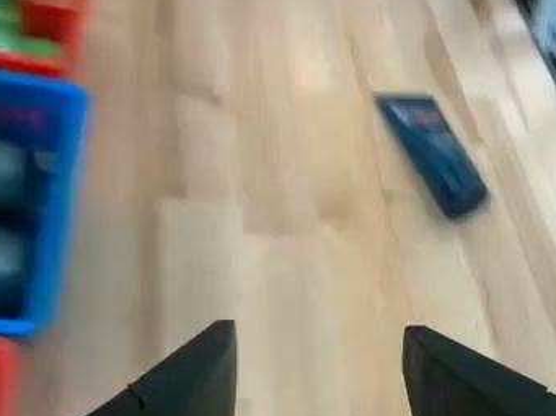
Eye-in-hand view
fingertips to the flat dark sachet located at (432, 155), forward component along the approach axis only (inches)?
Around 8.9 in to go.
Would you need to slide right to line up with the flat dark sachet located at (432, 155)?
Yes
